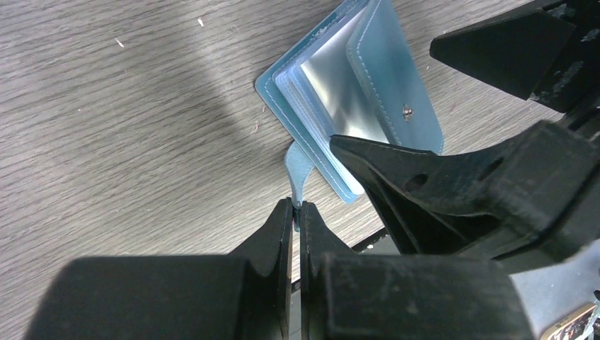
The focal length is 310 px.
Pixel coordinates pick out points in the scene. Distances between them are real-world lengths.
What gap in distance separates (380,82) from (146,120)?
0.113m

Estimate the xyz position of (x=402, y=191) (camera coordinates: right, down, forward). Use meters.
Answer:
(0.034, 0.007, 0.102)

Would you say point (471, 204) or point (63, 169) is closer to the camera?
point (471, 204)

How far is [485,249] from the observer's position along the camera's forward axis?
74 mm

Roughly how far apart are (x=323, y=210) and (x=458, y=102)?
13.0cm

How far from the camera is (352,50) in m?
0.145

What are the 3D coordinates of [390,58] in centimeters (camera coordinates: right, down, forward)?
(4.6, -5.7, 15.4)

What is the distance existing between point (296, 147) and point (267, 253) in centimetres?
10.2

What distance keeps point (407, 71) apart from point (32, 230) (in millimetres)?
197

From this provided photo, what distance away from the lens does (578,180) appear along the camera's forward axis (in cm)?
5.4

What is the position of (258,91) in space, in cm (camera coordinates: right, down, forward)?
(-2.1, -4.0, 15.6)

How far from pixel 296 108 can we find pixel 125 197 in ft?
0.314

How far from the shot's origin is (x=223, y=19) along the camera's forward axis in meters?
0.140

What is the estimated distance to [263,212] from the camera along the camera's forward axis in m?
0.187

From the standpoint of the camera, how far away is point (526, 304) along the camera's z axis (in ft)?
0.101

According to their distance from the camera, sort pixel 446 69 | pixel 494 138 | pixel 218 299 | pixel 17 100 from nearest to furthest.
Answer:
pixel 218 299 → pixel 17 100 → pixel 446 69 → pixel 494 138

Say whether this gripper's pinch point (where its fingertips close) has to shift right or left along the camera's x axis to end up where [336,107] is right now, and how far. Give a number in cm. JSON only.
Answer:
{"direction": "right", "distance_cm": 2.2}

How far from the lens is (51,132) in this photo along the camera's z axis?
0.127 m

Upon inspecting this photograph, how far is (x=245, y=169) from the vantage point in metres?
0.171

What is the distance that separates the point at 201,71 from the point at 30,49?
0.063m

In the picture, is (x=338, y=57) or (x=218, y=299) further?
(x=338, y=57)

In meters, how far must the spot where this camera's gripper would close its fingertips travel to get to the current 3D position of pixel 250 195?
0.039

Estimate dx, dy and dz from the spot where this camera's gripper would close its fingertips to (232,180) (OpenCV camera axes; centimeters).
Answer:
(-3.4, -1.3, 2.1)

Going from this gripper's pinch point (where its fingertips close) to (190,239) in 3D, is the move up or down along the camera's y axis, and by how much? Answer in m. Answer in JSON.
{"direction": "down", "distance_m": 0.020}

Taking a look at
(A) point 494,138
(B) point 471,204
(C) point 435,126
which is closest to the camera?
(B) point 471,204

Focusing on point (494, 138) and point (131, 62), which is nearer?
point (131, 62)

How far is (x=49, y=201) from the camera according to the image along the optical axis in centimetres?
13.5
